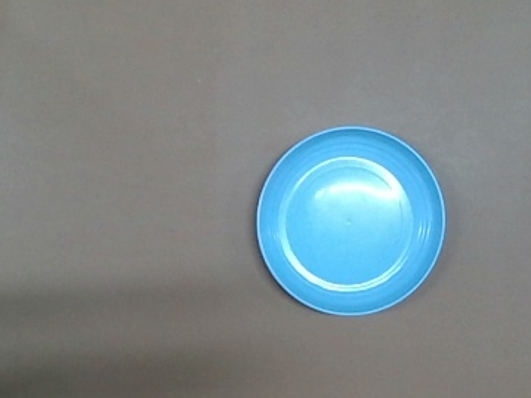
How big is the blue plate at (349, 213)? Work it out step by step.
Actual size ≈ 19.6 cm
Edges: (350, 127), (350, 314)
Size in the image = 314 - 127 = 187 px
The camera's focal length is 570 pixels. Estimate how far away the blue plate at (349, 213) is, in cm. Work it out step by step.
Depth = focal length * actual size / size in the image = 570 * 19.6 / 187 = 59.7 cm
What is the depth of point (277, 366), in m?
0.639
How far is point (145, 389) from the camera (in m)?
0.643
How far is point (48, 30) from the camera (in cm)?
60.1
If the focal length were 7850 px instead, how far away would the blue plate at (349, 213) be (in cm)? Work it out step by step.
Depth = focal length * actual size / size in the image = 7850 * 19.6 / 187 = 822.8 cm
